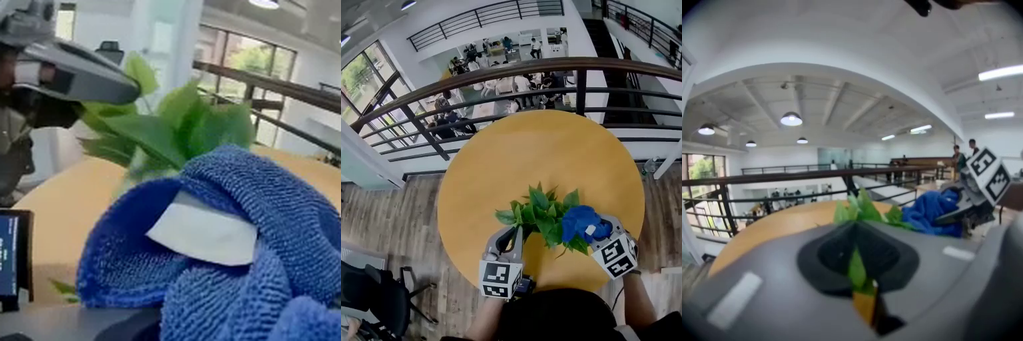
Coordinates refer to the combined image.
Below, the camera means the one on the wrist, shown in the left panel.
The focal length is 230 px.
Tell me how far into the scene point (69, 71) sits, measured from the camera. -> 190 millimeters
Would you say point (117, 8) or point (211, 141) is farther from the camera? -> point (117, 8)
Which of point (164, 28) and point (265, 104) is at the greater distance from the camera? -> point (265, 104)
